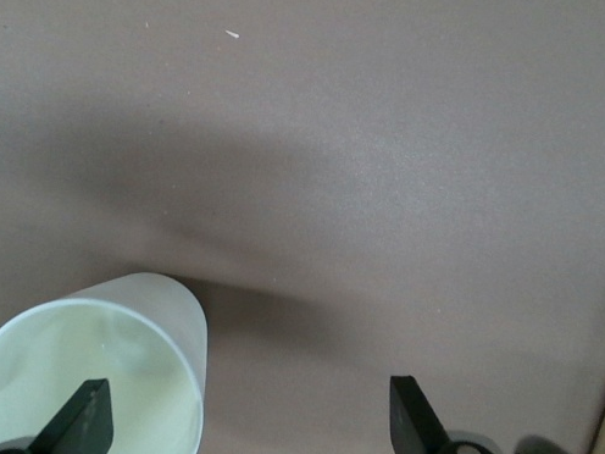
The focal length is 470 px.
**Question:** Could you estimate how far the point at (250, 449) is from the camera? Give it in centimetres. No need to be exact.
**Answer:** ~23 cm

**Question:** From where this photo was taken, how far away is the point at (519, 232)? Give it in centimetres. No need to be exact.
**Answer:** ~23 cm

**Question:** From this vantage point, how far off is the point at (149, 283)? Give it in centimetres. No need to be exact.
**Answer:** ~19 cm

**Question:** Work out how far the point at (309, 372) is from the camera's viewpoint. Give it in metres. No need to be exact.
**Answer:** ~0.23 m

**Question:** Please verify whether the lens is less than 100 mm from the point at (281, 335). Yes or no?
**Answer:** no

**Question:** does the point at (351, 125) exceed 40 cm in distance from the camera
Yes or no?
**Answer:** no

